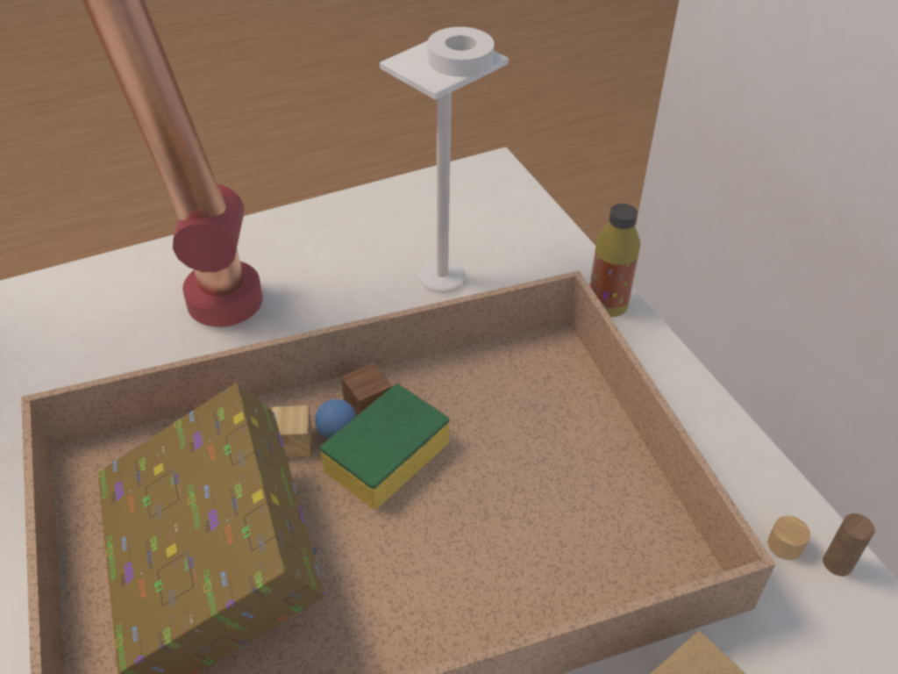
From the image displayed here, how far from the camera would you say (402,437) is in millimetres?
934

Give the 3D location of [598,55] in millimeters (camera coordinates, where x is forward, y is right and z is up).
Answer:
(3442, 546, 1027)

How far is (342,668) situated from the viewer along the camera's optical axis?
2.647ft

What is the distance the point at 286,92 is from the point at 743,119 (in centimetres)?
222.8

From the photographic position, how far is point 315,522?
910 mm

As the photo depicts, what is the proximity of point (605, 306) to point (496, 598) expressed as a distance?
0.40 meters

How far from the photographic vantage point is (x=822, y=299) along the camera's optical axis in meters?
1.26

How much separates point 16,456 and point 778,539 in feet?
2.49

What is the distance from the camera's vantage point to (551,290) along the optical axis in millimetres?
1063

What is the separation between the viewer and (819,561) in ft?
2.92

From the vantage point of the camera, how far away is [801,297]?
4.270 ft

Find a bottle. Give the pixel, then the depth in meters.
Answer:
[616, 260], 1.059 meters

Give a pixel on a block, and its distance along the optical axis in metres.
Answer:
(364,387), 0.982 metres

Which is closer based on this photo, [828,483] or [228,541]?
[228,541]

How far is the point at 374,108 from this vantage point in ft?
10.40

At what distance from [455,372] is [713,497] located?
319 millimetres

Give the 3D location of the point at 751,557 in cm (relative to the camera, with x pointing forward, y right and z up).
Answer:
(82.1, 26.4, -19.2)

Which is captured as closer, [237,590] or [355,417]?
[237,590]

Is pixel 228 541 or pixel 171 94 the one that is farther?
pixel 171 94
